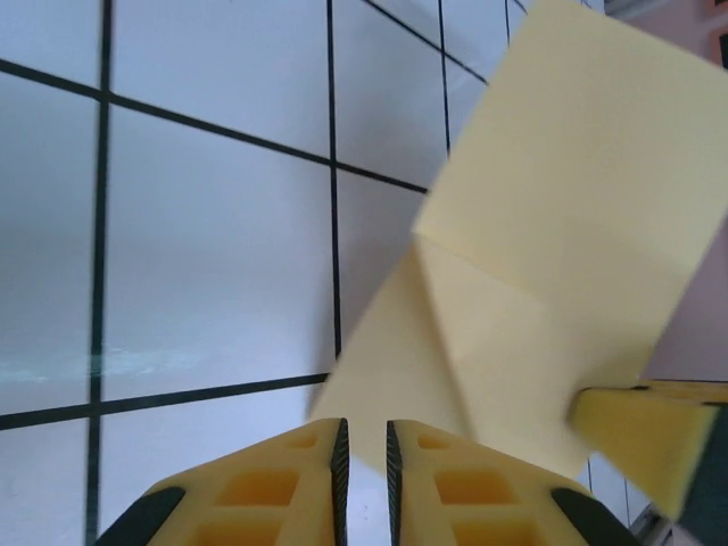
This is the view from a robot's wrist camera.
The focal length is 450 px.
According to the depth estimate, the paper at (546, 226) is 6 inches from the camera.
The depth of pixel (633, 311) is 6 inches.
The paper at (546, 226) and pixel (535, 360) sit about 2 inches from each other.
